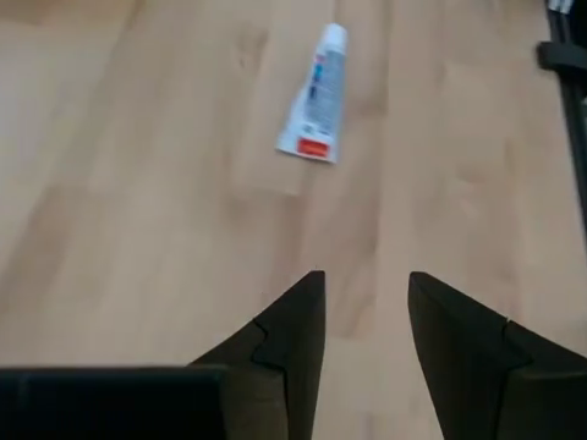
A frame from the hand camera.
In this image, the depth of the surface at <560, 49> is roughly 0.317 metres.
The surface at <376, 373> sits 0.205 metres from the camera.
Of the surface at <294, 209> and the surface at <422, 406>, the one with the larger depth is the surface at <294, 209>.
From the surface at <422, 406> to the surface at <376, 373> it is 0.030 metres.
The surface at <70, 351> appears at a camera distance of 0.195 metres.
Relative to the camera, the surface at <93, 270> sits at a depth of 0.211 metres.
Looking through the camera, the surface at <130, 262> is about 0.215 metres away.
